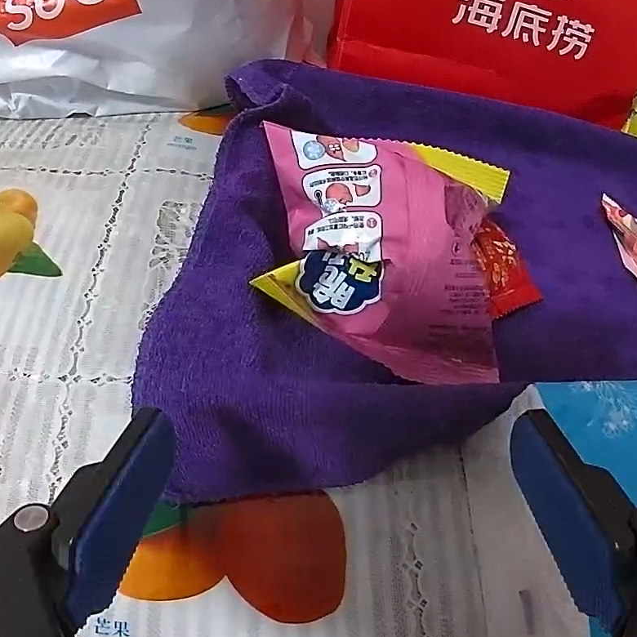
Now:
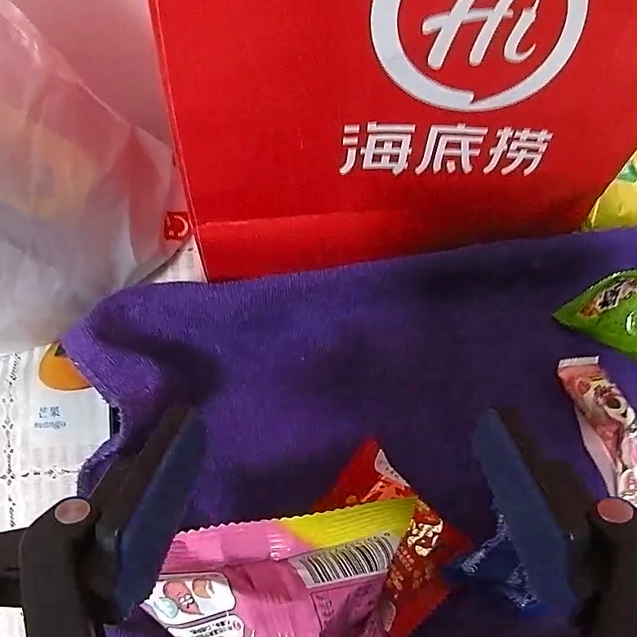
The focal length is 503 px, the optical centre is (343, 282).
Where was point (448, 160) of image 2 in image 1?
[524, 31]
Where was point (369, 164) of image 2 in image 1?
[472, 20]
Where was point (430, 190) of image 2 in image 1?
[510, 57]
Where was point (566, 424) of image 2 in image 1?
[607, 246]
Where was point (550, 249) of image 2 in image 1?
[592, 130]
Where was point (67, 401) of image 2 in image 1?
[201, 138]
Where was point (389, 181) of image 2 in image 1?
[484, 38]
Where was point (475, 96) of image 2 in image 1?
out of view
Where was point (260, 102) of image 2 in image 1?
out of view
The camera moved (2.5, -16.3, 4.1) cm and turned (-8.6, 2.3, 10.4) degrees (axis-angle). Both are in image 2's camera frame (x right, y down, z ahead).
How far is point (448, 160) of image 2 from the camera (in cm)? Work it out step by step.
Same point in image 1: (524, 31)
Lens distortion: too large to triangulate
Depth by eye ≈ 21.1 cm
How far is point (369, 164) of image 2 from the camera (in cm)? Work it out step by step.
Same point in image 1: (472, 20)
Lens distortion: too large to triangulate
Depth by eye ≈ 20.7 cm
